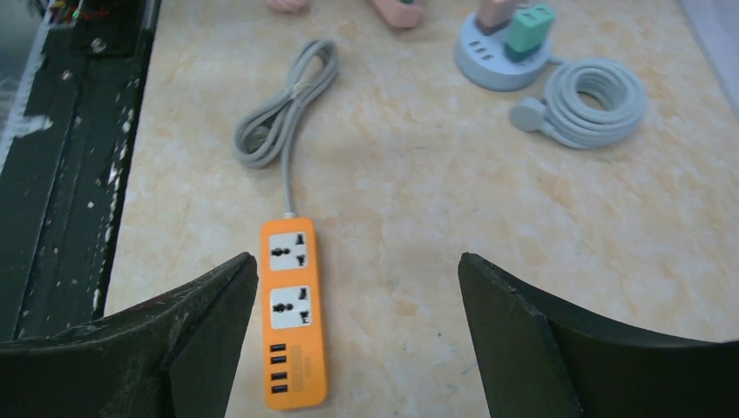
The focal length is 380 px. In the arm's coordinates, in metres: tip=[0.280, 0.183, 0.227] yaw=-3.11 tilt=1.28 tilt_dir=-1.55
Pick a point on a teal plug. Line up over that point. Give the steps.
Teal plug: at (532, 21)
Spot straight below the gripper: (350, 327)
Error right in the image ≈ 0.179 m
Error up in the image ≈ 0.293 m
Image right, in the arm's axes = (cos(yaw), sin(yaw)) = (cos(-3.11), sin(-3.11)) = (-1.000, -0.032)
Image up, in the arm's axes = (-sin(yaw), cos(yaw)) = (0.032, -1.000)
Move = error right × image right + error up × image up = 0.179 × (-1.000, -0.032) + 0.293 × (0.032, -1.000) = (-0.170, -0.299) m
Target = tip + move = (0.280, 0.183) + (-0.170, -0.299) = (0.110, -0.116) m
Distance to move = √((-0.170)² + (-0.299)²) = 0.344 m
Lined up before moving (within 0.02 m)? 0.344 ≥ 0.02, so no
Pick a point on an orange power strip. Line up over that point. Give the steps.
Orange power strip: at (296, 378)
Spot straight below the gripper: (350, 327)
Error right in the image ≈ -0.041 m
Error up in the image ≈ -0.043 m
Image right, in the arm's axes = (cos(yaw), sin(yaw)) = (cos(-3.11), sin(-3.11)) = (-1.000, -0.032)
Image up, in the arm's axes = (-sin(yaw), cos(yaw)) = (0.032, -1.000)
Move = error right × image right + error up × image up = -0.041 × (-1.000, -0.032) + (-0.043) × (0.032, -1.000) = (0.040, 0.044) m
Target = tip + move = (0.280, 0.183) + (0.040, 0.044) = (0.320, 0.227) m
Distance to move = √(0.040² + 0.044²) = 0.059 m
Lined up before moving (within 0.02 m)? 0.059 ≥ 0.02, so no
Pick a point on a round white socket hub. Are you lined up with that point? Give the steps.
Round white socket hub: at (498, 74)
Spot straight below the gripper: (350, 327)
Error right in the image ≈ 0.162 m
Error up in the image ≈ 0.273 m
Image right, in the arm's axes = (cos(yaw), sin(yaw)) = (cos(-3.11), sin(-3.11)) = (-1.000, -0.032)
Image up, in the arm's axes = (-sin(yaw), cos(yaw)) = (0.032, -1.000)
Move = error right × image right + error up × image up = 0.162 × (-1.000, -0.032) + 0.273 × (0.032, -1.000) = (-0.153, -0.278) m
Target = tip + move = (0.280, 0.183) + (-0.153, -0.278) = (0.127, -0.095) m
Distance to move = √((-0.153)² + (-0.278)²) = 0.317 m
Lined up (within 0.02 m)? 0.317 ≥ 0.02, so no
